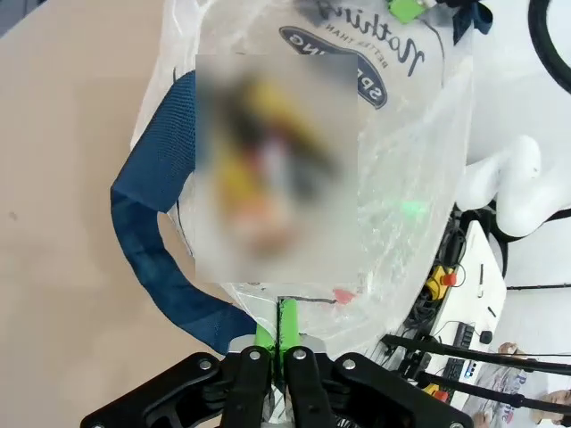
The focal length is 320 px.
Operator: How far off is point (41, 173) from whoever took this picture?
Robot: 11.7 inches
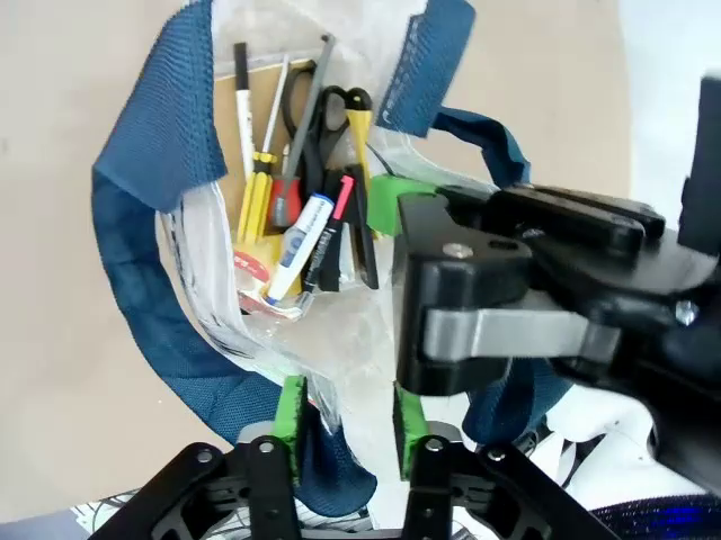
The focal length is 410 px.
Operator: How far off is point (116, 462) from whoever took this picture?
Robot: 14.9 inches
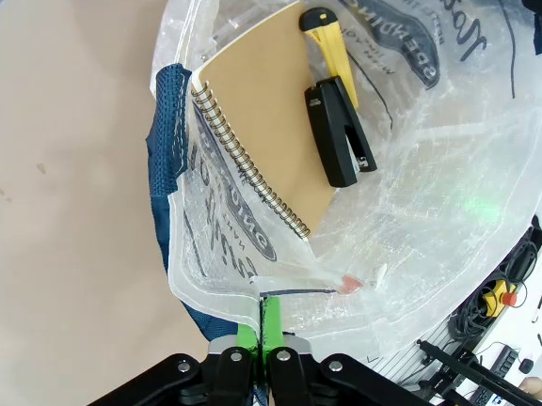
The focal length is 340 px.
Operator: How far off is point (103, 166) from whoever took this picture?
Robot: 13.0 inches
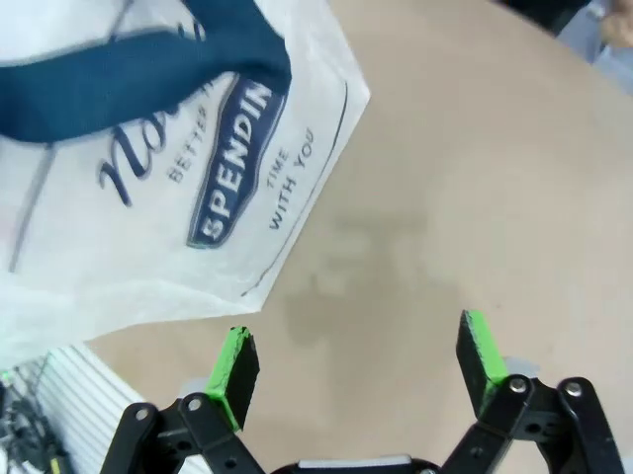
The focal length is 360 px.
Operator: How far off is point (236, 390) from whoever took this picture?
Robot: 4.6 inches
